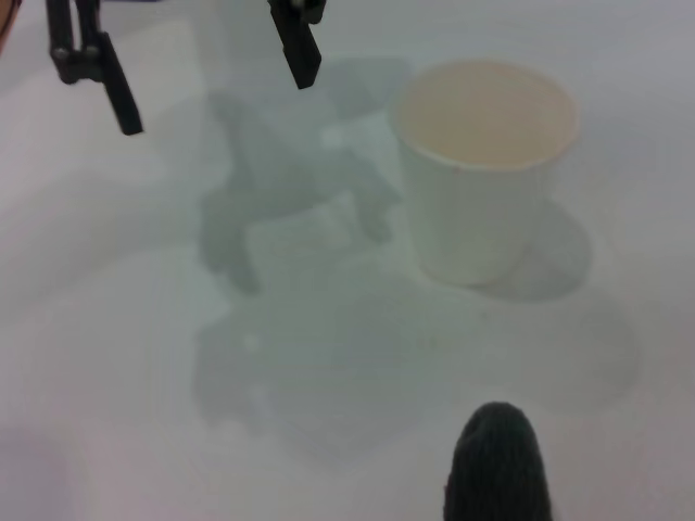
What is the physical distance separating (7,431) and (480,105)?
0.25 meters

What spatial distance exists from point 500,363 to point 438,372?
0.094 ft

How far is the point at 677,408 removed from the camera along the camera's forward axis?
0.28 m

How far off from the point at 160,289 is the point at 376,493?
0.486 ft

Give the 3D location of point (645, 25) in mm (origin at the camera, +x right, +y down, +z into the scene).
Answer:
(210, -171, 479)

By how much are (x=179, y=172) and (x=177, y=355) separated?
0.418 feet

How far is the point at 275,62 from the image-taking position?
0.46 m

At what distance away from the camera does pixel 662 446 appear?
27.1 cm

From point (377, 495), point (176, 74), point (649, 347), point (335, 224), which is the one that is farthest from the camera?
point (176, 74)

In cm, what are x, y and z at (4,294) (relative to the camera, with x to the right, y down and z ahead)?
(-17.3, 1.6, 32.9)

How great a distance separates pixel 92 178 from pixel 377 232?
0.17m

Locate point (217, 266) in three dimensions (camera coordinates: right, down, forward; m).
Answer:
(-0.070, 0.002, 0.338)

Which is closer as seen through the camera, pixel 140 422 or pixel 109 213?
pixel 140 422

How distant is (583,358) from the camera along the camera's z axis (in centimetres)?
29.9

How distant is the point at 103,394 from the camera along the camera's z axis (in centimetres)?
29.1

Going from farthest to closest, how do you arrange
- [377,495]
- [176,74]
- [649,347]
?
1. [176,74]
2. [649,347]
3. [377,495]

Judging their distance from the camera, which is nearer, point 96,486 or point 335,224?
point 96,486

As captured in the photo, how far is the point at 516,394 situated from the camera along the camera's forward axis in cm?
28.7

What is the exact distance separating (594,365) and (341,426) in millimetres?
117

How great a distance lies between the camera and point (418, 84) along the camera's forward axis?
0.967ft

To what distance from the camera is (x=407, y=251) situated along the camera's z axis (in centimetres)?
34.2

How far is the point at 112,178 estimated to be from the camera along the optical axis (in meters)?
0.38
